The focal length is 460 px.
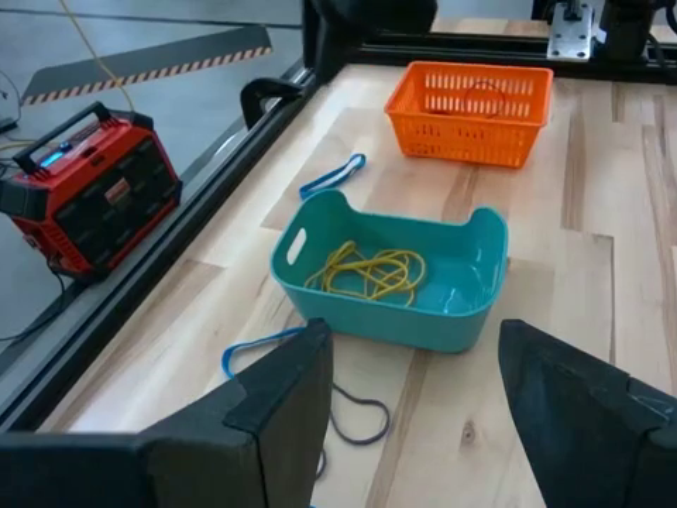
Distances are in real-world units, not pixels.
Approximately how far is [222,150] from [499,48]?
174.5 centimetres

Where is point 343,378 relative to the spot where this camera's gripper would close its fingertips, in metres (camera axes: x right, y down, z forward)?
(-0.015, 0.065, 0.204)

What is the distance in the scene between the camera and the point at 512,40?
0.605m

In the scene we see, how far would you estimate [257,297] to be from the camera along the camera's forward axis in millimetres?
375

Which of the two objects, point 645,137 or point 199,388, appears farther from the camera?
point 645,137

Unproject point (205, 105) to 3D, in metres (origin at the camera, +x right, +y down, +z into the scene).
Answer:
(-0.701, -0.790, 2.494)

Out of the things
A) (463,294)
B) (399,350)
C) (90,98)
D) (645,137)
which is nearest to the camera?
(399,350)

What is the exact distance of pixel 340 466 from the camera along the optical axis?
272 mm

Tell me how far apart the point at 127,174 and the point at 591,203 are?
1551mm

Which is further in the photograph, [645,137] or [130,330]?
[645,137]

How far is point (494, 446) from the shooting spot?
265mm

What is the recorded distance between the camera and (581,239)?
14.39 inches

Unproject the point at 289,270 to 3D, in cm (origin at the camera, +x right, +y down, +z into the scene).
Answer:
(-3.5, 1.2, 33.8)

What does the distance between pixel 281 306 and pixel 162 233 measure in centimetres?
13.6

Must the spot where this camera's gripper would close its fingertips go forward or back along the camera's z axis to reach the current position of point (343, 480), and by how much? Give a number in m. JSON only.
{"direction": "forward", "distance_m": 0.159}

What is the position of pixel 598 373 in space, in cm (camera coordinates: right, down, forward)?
(4.4, 2.0, 7.3)

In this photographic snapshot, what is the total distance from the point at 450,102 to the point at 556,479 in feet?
1.616

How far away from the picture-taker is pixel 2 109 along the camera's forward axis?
2736 millimetres

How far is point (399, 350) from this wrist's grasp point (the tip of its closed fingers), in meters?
0.219

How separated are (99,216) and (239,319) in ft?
4.559

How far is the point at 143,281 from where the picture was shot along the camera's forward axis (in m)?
0.392

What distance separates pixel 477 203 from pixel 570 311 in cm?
13.5

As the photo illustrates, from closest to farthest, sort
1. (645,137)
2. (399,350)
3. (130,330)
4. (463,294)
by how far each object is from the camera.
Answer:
(399,350) → (463,294) → (130,330) → (645,137)

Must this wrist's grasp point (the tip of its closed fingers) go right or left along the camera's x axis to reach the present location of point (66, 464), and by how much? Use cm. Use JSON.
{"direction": "left", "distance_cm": 4.1}

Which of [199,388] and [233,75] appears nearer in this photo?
[199,388]

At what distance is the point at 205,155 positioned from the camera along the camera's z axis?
215.0 centimetres

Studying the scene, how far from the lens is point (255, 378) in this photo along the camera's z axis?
0.249 feet
